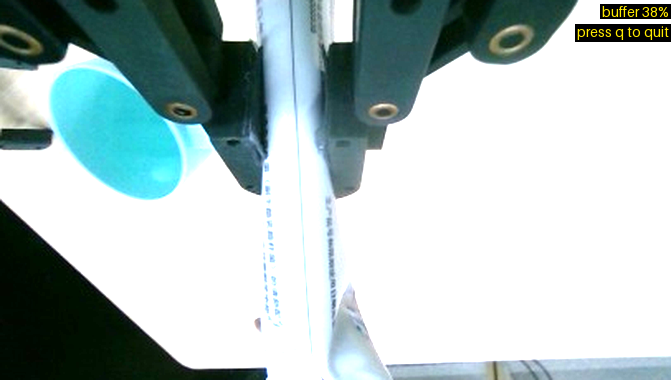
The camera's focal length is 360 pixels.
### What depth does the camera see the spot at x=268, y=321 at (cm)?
8.7

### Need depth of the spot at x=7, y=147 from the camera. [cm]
33.6

